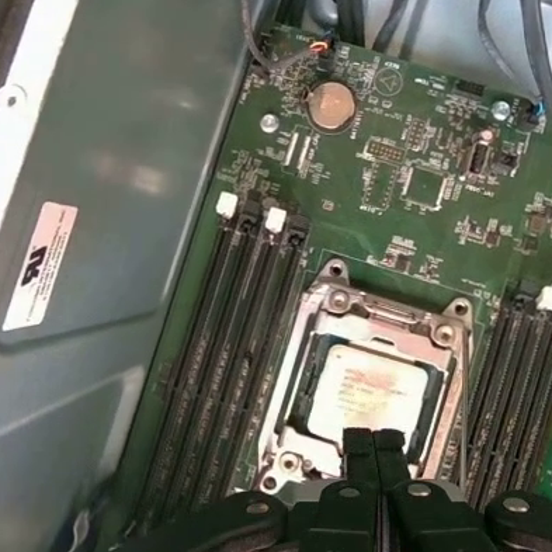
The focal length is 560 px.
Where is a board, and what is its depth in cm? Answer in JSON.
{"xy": [457, 163], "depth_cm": 24.2}
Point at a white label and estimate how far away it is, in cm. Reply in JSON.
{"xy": [42, 268], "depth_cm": 13.0}
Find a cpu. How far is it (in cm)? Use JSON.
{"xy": [365, 388], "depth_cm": 22.8}
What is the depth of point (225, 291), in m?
0.237
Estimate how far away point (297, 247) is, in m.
0.234
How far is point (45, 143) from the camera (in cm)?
11.6
